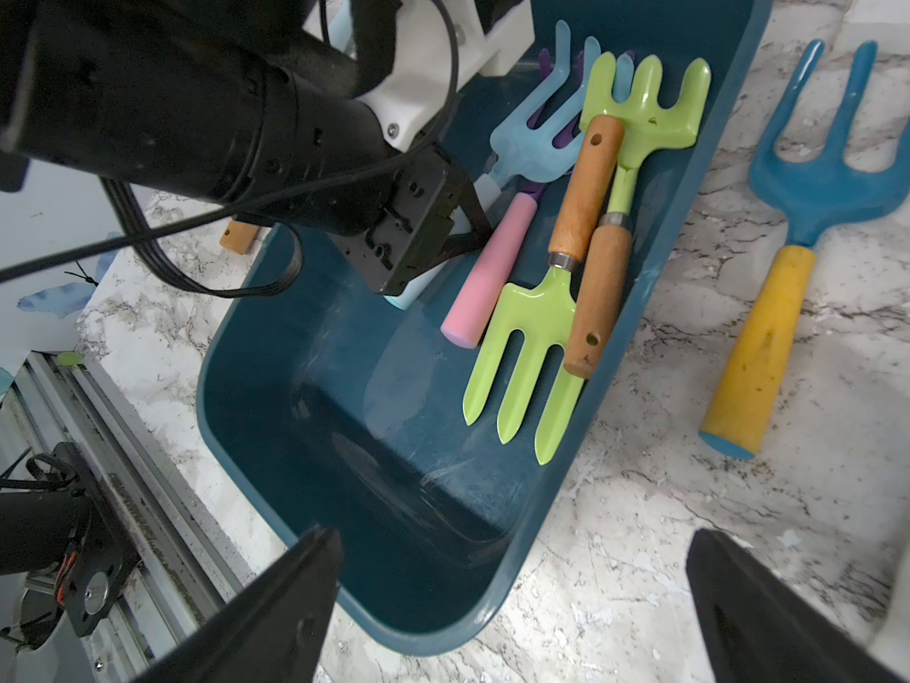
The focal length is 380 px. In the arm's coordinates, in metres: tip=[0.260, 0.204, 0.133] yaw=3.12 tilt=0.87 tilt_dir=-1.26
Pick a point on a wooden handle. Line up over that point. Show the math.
Wooden handle: at (597, 160)
Where the gripper would land: (588, 518)
Gap right in the image ≈ 0.024 m
Gap up in the image ≈ 0.179 m
Image right, in the arm's axes = (cos(yaw), sin(yaw)) = (cos(3.12), sin(3.12)) = (-1.000, 0.022)
Image up, in the arm's axes = (-sin(yaw), cos(yaw)) = (-0.022, -1.000)
Move = gap right × image right + gap up × image up = 0.024 × (-1.000, 0.022) + 0.179 × (-0.022, -1.000) = (-0.028, -0.178) m
Target = tip + move = (0.260, 0.204) + (-0.028, -0.178) = (0.232, 0.026) m
Length of the move = √((-0.028)² + (-0.178)²) = 0.180 m
Lined up before the move (within 0.02 m)? 0.180 ≥ 0.02, so no
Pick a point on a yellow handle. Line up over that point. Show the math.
Yellow handle: at (741, 408)
Where the gripper would land: (588, 518)
Gap right in the image ≈ 0.077 m
Gap up in the image ≈ 0.048 m
Image right, in the arm's axes = (cos(yaw), sin(yaw)) = (cos(3.12), sin(3.12)) = (-1.000, 0.022)
Image up, in the arm's axes = (-sin(yaw), cos(yaw)) = (-0.022, -1.000)
Move = gap right × image right + gap up × image up = 0.077 × (-1.000, 0.022) + 0.048 × (-0.022, -1.000) = (-0.078, -0.046) m
Target = tip + move = (0.260, 0.204) + (-0.078, -0.046) = (0.182, 0.158) m
Length of the move = √((-0.078)² + (-0.046)²) = 0.091 m
Lined up before the move (within 0.02 m)? 0.091 ≥ 0.02, so no
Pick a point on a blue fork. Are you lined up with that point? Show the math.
Blue fork: at (824, 193)
Where the gripper would land: (588, 518)
Gap right in the image ≈ 0.133 m
Gap up in the image ≈ 0.150 m
Image right, in the arm's axes = (cos(yaw), sin(yaw)) = (cos(3.12), sin(3.12)) = (-1.000, 0.022)
Image up, in the arm's axes = (-sin(yaw), cos(yaw)) = (-0.022, -1.000)
Move = gap right × image right + gap up × image up = 0.133 × (-1.000, 0.022) + 0.150 × (-0.022, -1.000) = (-0.136, -0.147) m
Target = tip + move = (0.260, 0.204) + (-0.136, -0.147) = (0.124, 0.057) m
Length of the move = √((-0.136)² + (-0.147)²) = 0.200 m
Lined up (within 0.02 m)? 0.200 ≥ 0.02, so no
